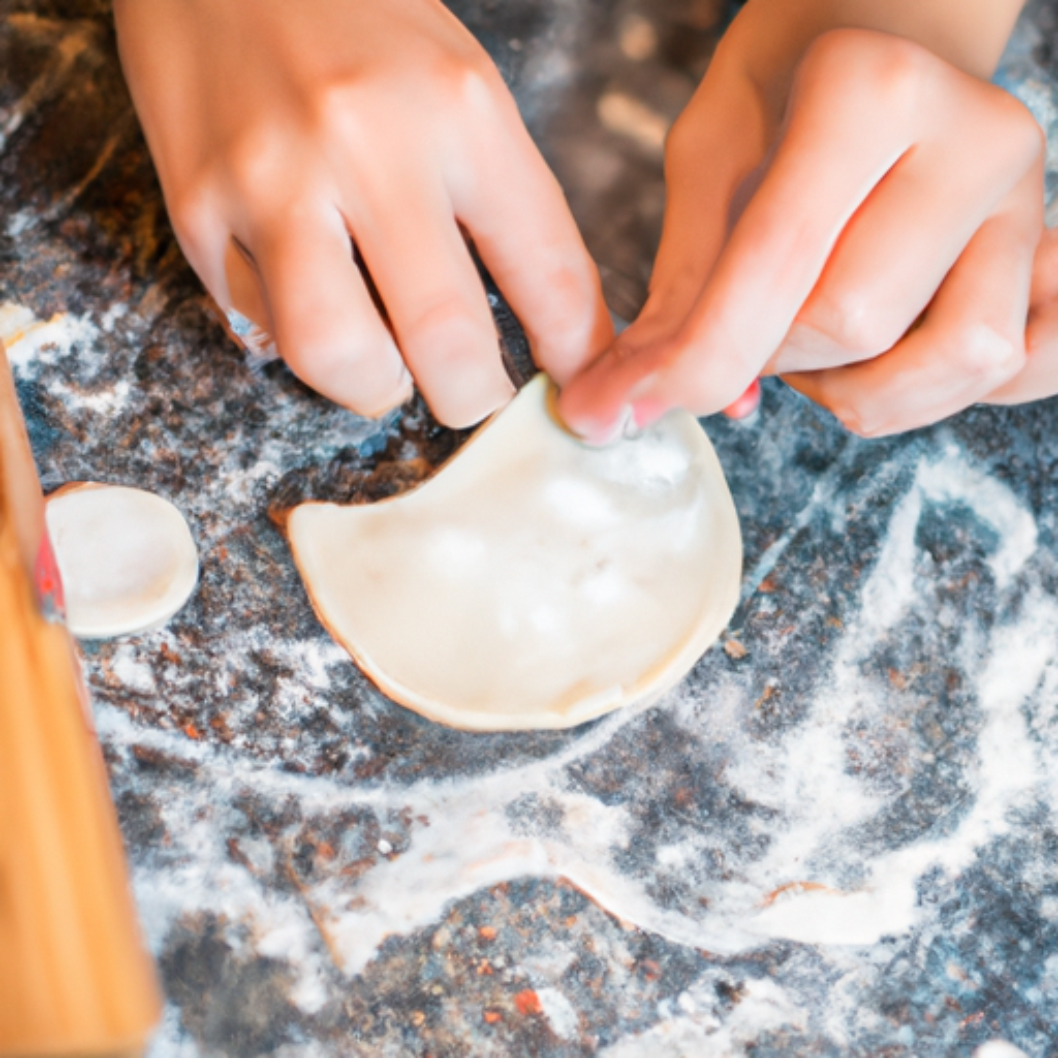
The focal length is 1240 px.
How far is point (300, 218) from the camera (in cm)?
21.3
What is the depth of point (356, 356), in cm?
21.8
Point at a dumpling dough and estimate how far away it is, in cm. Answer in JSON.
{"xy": [532, 571], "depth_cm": 25.2}
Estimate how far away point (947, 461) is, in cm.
27.5
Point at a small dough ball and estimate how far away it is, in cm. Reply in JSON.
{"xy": [120, 558], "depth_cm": 24.1}
